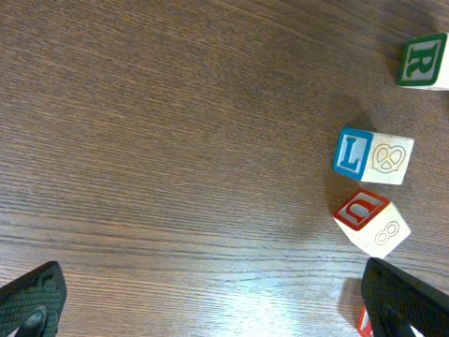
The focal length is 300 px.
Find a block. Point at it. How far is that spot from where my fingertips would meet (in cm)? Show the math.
Where the fingertips would meet: at (213, 276), depth ≈ 9.5 cm
Block: at (444, 55), depth ≈ 17.4 cm
Ahead = object depth - fingertip depth = 17.4 - 9.5 = 7.9 cm
Right of the fingertips ≈ 13.4 cm
Down from the fingertips ≈ -10.0 cm
Total distance = √(ahead² + right² + down²) = √(7.9² + 13.4² + (-10.0)²) = 18.5 cm
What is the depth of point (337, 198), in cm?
21.7
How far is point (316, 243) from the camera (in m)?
0.223
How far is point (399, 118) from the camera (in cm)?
21.3
